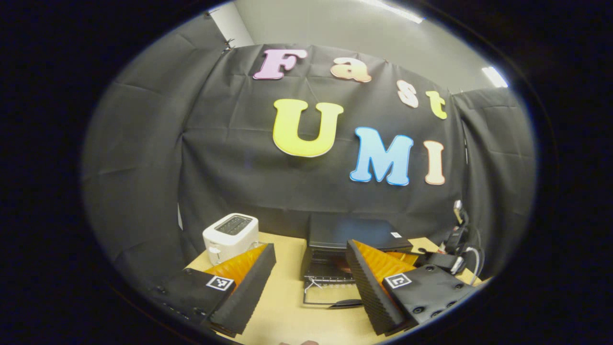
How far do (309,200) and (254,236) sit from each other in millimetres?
343

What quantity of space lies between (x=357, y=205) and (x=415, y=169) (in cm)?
43.6

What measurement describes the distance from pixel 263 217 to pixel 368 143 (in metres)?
0.690

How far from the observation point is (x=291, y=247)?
63.9 cm

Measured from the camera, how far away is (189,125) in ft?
2.103

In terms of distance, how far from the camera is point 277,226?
2.443 feet

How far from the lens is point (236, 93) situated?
0.672 metres

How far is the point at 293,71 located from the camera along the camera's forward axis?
67.8 cm

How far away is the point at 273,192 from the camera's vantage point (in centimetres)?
73.0

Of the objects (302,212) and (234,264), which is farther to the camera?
(302,212)

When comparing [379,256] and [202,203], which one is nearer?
[379,256]

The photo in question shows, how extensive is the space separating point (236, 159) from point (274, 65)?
665 millimetres

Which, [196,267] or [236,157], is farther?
[236,157]

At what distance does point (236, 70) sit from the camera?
0.648 meters

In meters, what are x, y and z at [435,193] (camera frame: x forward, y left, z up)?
(0.742, -0.848, -0.126)

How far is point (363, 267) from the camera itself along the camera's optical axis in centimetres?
8.8

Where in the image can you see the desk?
(287,297)

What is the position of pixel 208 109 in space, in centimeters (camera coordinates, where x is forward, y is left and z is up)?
(65.4, 55.7, 42.9)
